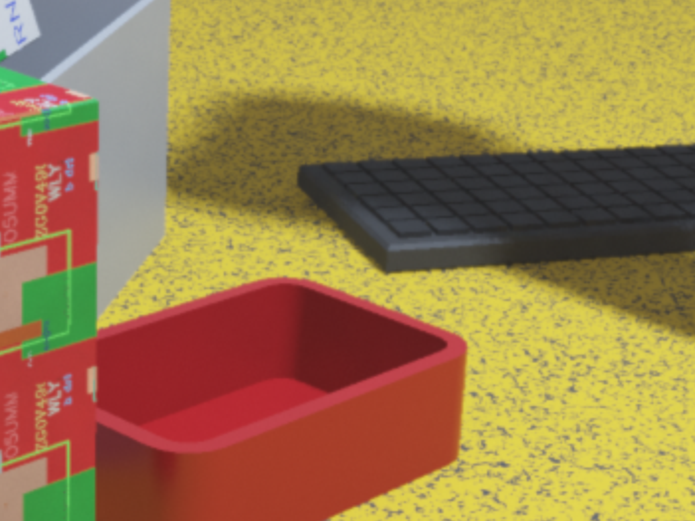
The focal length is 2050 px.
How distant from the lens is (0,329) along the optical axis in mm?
531

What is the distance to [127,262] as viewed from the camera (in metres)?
0.910

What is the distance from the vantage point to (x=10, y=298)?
1.742 ft

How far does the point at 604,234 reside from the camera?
38.29 inches

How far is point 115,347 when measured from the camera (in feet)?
2.433

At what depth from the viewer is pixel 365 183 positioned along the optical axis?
1.016 m

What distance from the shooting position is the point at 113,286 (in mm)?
890

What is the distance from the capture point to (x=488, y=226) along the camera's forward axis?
96.0cm

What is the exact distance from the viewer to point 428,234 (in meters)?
0.951
